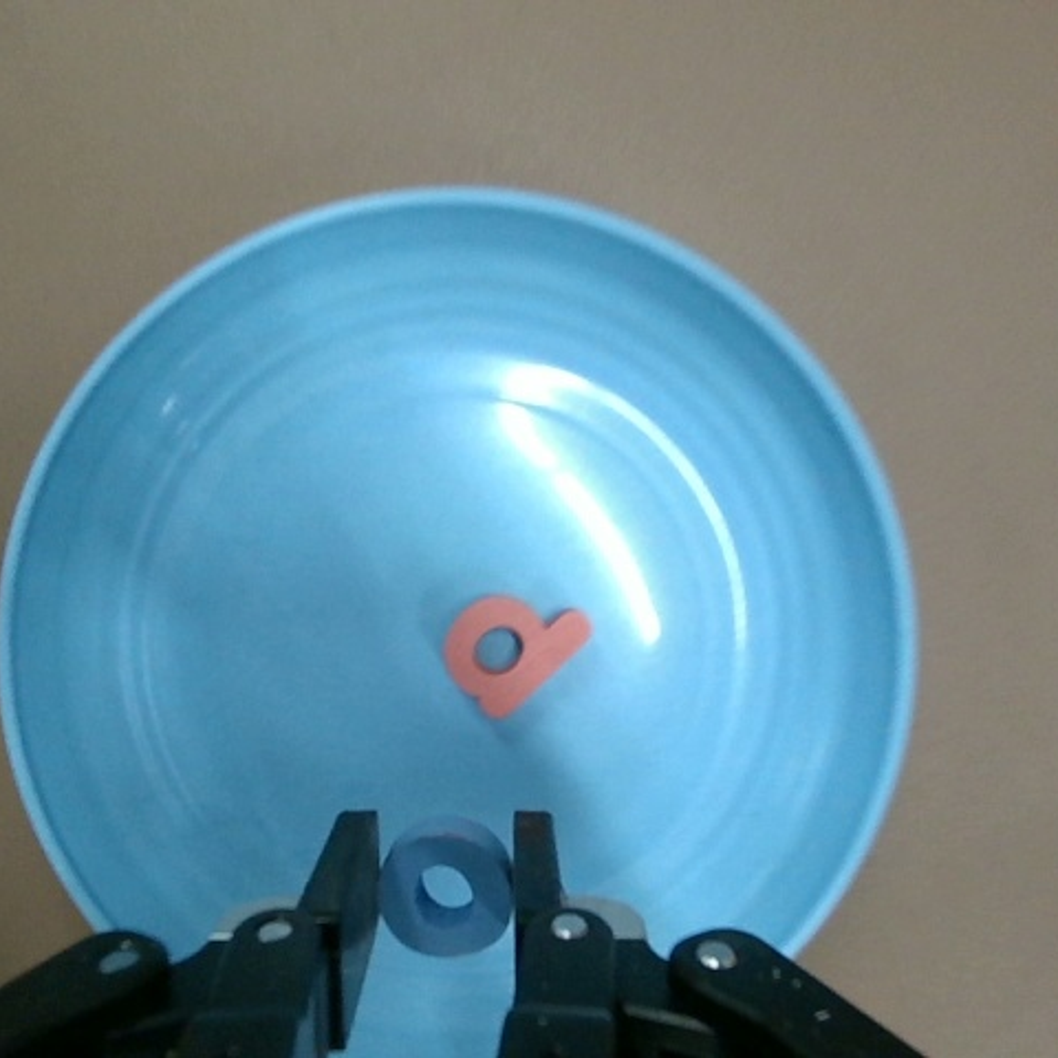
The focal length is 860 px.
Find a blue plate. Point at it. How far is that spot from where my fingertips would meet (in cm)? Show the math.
Where the fingertips would meet: pixel (442, 861), depth ≈ 16.4 cm
Blue plate: pixel (413, 406), depth ≈ 20.3 cm
Ahead = object depth − fingertip depth = 20.3 − 16.4 = 3.9 cm
Right of the fingertips ≈ -0.9 cm
Down from the fingertips ≈ -9.4 cm
Straight-line distance = √(ahead² + right² + down²) = √(3.9² + (-0.9)² + (-9.4)²) = 10.2 cm
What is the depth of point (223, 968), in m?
0.109
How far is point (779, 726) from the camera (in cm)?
20.0
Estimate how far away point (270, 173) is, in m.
0.207
